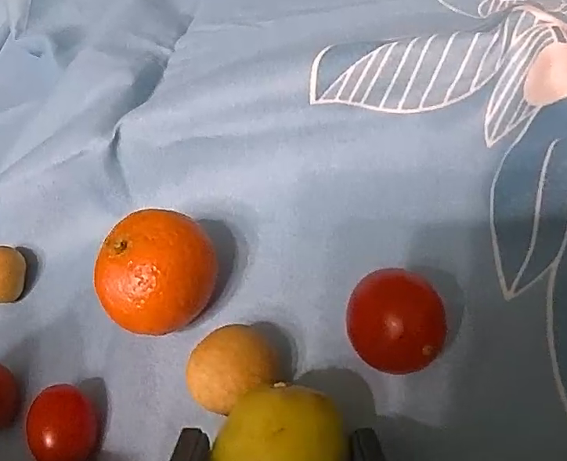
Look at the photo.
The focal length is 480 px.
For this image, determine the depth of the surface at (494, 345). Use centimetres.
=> 12.4 cm.
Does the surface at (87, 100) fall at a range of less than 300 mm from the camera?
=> Yes.
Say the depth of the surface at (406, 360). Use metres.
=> 0.117 m.
